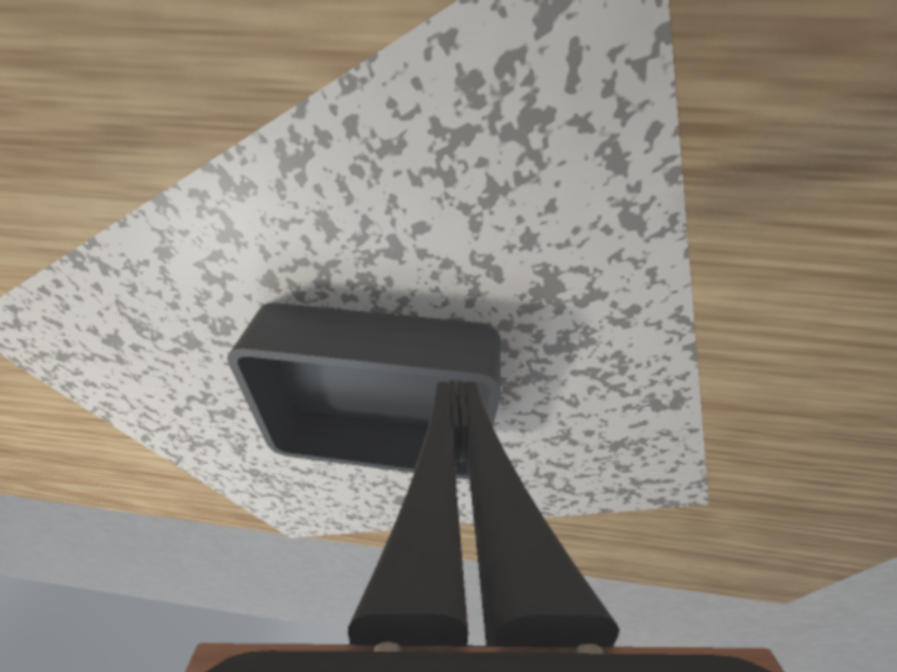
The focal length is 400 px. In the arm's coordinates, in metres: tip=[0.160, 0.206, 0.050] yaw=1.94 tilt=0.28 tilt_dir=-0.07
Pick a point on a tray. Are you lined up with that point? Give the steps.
Tray: at (357, 398)
Going straight down, the gripper lands at: (467, 278)
Offset right in the image ~ -0.073 m
Offset up in the image ~ -0.107 m
Image right, in the arm's axes = (cos(yaw), sin(yaw)) = (cos(1.94), sin(1.94)) = (-0.361, 0.933)
Image up, in the arm's axes = (-sin(yaw), cos(yaw)) = (-0.933, -0.361)
Move = offset right * image right + offset up * image up = -0.073 * (-0.361, 0.933) + (-0.107) * (-0.933, -0.361) = (0.126, -0.029) m
Goal = tip + move = (0.160, 0.206) + (0.126, -0.029) = (0.286, 0.177) m
Distance to move = sqrt(0.126**2 + (-0.029)**2) = 0.129 m
Lined up (within 0.02 m)? 0.129 >= 0.02, so no
